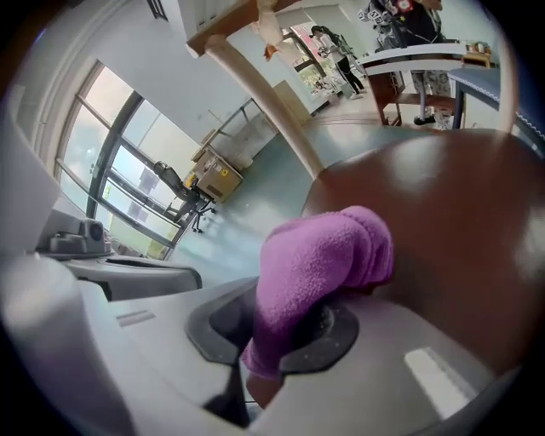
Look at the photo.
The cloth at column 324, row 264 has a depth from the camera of 6 cm.
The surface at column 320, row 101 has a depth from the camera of 212 cm.
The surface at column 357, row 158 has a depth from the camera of 15 cm.
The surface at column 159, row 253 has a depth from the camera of 281 cm.
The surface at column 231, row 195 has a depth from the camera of 181 cm.
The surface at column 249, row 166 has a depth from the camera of 201 cm.
